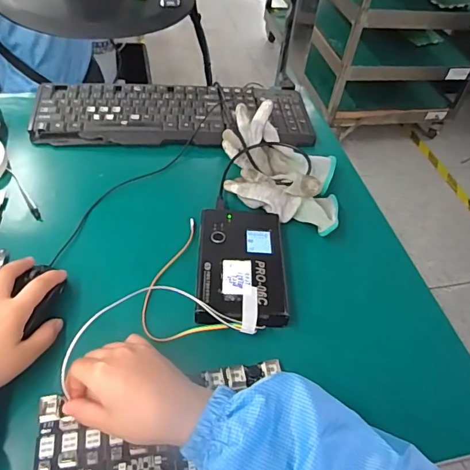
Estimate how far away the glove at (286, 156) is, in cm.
63.2
